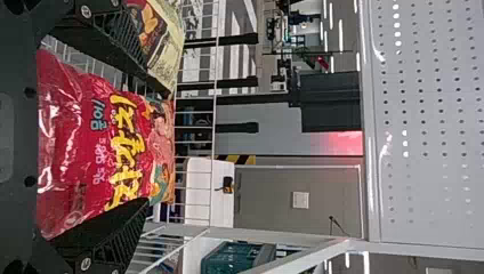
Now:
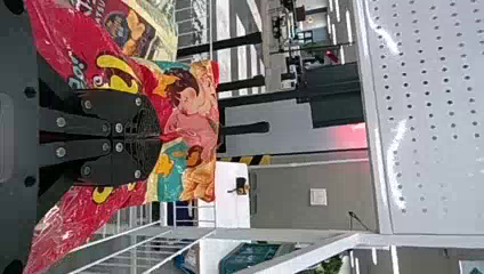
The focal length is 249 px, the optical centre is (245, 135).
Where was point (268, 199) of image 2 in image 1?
[252, 199]
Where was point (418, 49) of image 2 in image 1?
[417, 69]
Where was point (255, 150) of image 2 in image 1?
[242, 149]
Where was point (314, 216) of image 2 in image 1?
[295, 219]
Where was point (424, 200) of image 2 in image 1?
[412, 212]
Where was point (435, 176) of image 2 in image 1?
[424, 190]
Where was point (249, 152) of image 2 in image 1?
[236, 151]
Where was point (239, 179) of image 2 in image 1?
[226, 178]
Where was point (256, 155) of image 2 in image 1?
[242, 155]
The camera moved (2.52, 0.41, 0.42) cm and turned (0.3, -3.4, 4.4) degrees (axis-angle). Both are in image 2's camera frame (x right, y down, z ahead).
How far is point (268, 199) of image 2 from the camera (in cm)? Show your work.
Same point in image 1: (252, 199)
Lens distortion: small
Without the rotation = (252, 199) rotated by (-0.3, 3.4, -4.4) degrees = (272, 199)
Parallax in x = 272 - 268 = 4 px, too small to triangulate
Estimated depth ≈ 202.8 cm
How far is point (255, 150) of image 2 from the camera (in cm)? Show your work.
Same point in image 1: (242, 149)
Lens distortion: small
Without the rotation = (242, 149) rotated by (-0.3, 3.4, -4.4) degrees = (258, 150)
Parallax in x = 258 - 255 = 3 px, too small to triangulate
Estimated depth ≈ 211.6 cm
